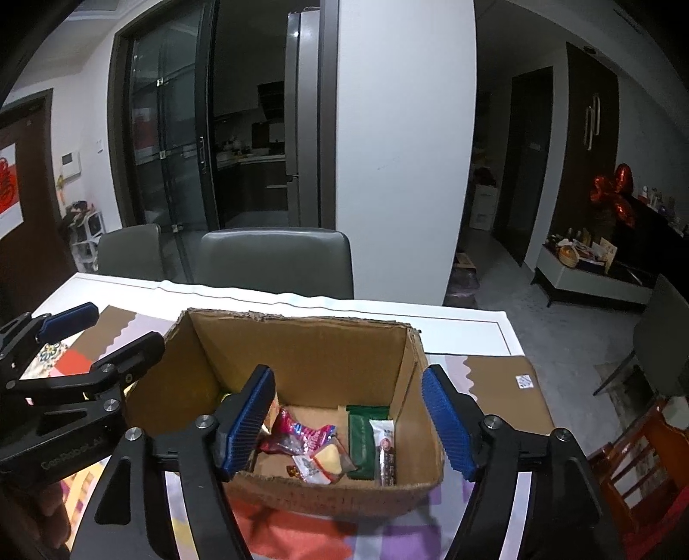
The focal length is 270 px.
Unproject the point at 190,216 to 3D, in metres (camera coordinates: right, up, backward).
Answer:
(-1.012, 0.514, -1.438)

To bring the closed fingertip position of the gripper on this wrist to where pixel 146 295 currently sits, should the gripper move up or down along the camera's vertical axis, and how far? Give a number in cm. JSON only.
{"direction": "up", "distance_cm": 4.0}

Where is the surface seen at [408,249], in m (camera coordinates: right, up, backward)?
(0.297, 0.232, -1.272)

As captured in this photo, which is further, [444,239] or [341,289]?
[444,239]

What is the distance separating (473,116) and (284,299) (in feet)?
3.555

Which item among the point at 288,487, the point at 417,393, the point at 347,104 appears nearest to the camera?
the point at 288,487

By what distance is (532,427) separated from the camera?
276 millimetres

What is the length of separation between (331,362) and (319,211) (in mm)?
1112

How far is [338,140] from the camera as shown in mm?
1012

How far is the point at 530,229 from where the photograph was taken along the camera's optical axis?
2.106 metres

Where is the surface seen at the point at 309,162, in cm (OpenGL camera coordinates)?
(-20.0, 69.5, -124.4)

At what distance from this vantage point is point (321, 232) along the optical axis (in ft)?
1.816

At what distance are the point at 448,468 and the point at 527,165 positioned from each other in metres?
2.978

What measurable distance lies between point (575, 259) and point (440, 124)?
1.497m

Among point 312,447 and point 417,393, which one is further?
point 312,447

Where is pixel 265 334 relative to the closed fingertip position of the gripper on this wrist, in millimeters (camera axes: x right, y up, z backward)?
(-82, 0, -121)

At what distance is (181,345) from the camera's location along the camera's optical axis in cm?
23.0

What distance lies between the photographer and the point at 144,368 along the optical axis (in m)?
0.105

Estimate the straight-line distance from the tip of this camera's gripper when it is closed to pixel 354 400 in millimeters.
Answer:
193

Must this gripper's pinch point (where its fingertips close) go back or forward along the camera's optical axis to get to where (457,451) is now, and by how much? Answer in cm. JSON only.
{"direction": "back", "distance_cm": 5.5}

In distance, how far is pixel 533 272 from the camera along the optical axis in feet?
6.668

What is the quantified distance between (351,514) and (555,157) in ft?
8.596

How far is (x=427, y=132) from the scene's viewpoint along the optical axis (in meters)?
0.941

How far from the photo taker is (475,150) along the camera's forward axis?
9.726ft

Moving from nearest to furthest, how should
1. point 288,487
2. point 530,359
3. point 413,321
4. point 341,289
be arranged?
point 288,487, point 413,321, point 341,289, point 530,359

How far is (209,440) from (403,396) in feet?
0.685

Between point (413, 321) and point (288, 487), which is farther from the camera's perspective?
point (413, 321)
